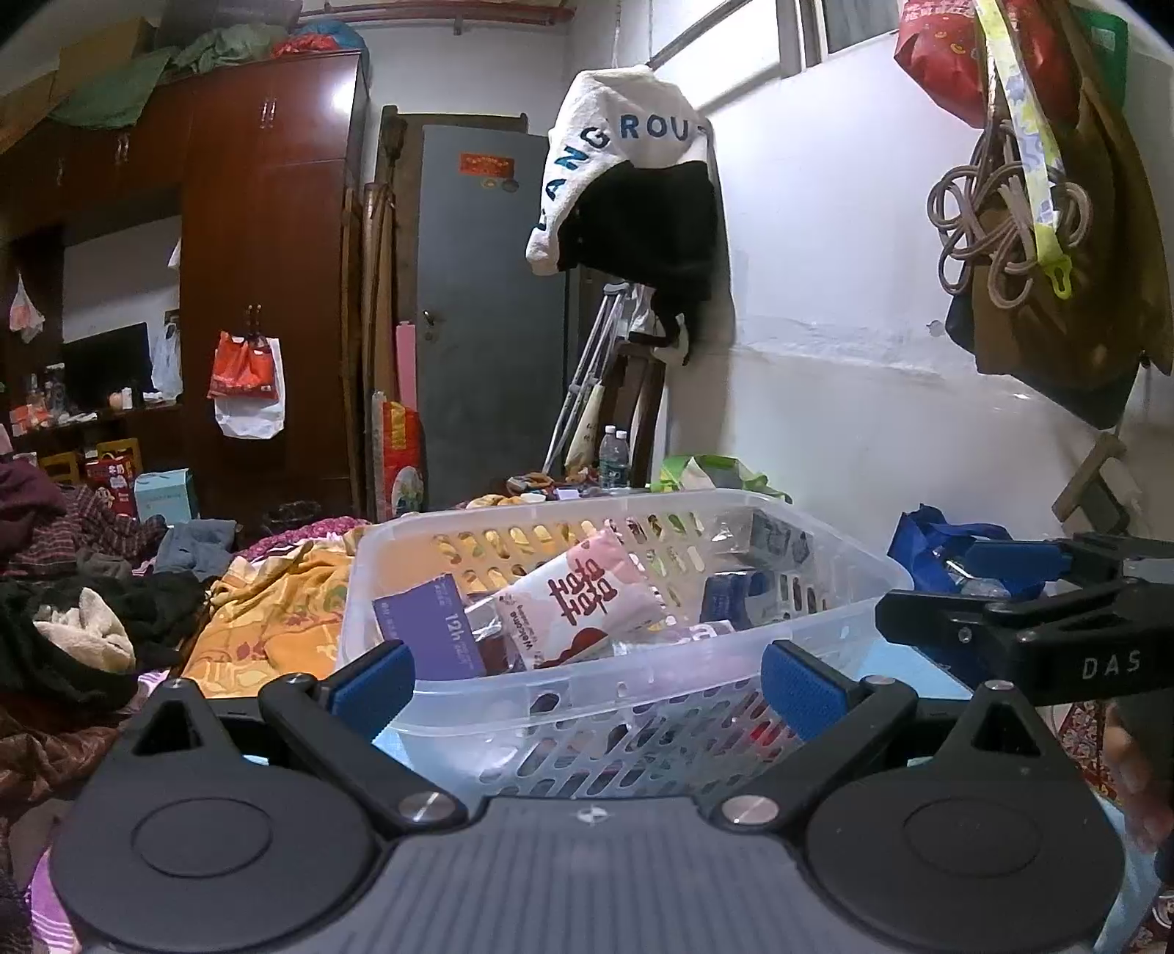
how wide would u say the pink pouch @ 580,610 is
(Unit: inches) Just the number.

1.9

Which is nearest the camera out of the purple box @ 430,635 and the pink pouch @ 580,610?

purple box

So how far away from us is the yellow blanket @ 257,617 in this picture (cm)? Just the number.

90.5

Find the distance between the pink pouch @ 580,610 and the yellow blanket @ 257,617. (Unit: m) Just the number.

0.914

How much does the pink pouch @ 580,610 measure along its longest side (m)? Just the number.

0.076

